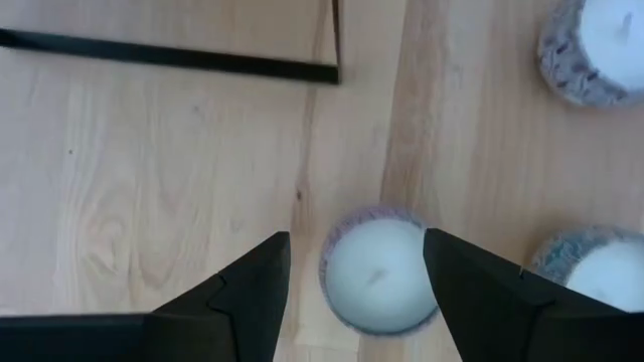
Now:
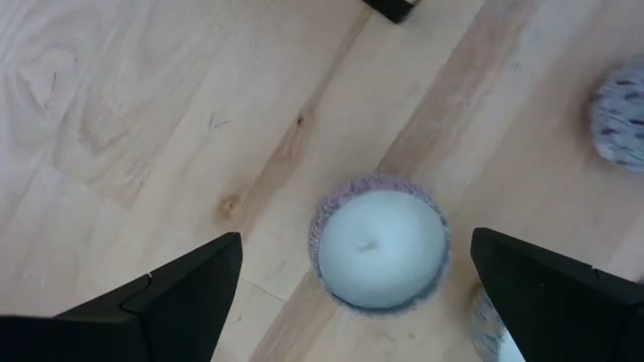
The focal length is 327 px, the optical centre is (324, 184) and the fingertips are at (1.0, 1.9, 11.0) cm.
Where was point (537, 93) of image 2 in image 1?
[486, 79]
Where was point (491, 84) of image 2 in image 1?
[441, 93]
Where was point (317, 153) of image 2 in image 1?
[324, 214]
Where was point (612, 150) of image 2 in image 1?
[578, 97]
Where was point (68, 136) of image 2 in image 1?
[136, 282]
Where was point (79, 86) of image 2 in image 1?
[131, 244]
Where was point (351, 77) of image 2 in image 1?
[323, 141]
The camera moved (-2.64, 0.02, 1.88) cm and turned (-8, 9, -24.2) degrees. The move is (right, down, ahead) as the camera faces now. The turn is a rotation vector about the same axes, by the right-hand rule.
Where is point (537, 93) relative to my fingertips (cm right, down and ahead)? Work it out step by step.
Match in image 1: (486, 79)
Lens distortion: small
Corrected for the turn = (486, 79) rotated by (8, -9, 24.2) degrees = (469, 102)
Shift in x = 469 - 537 = -68 px
Pixels from centre = 469 - 324 = 145 px
Depth = (focal length * move right - pixels from centre * move ahead) / shift = (327 * (-2.64) - 145 * 1.88) / (-68) = (-863.28 - 272.6) / (-68) = -1135.88 / (-68) = 16.7 cm
Right of the camera: about 11.0 cm
Down from the camera: about -4.8 cm
Offset = (right, down, depth) - fingertips = (11.0, -4.8, 16.7) - (1.0, 1.9, 11.0) = (10.0, -6.7, 5.7) cm
If I closed now, would that point be between the fingertips? no
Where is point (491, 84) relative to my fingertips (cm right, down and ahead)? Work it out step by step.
Match in image 1: (441, 93)
Lens distortion: small
Corrected for the turn = (441, 93) rotated by (8, -9, 24.2) degrees = (426, 95)
Shift in x = 426 - 491 = -65 px
Pixels from centre = 426 - 324 = 102 px
Depth = (focal length * move right - pixels from centre * move ahead) / shift = (327 * (-2.64) - 102 * 1.88) / (-65) = (-863.28 - 191.76) / (-65) = -1055.04 / (-65) = 16.2 cm
Right of the camera = (x - centre x) * depth / focal length = (491 - 324) * 16.2 / 327 = 8.3 cm
Down from the camera = (y - centre y) * depth / focal length = (84 - 184) * 16.2 / 327 = -5.0 cm
Offset = (right, down, depth) - fingertips = (8.3, -5.0, 16.2) - (1.0, 1.9, 11.0) = (7.3, -6.9, 5.2) cm
If I closed now, would that point be between the fingertips? no
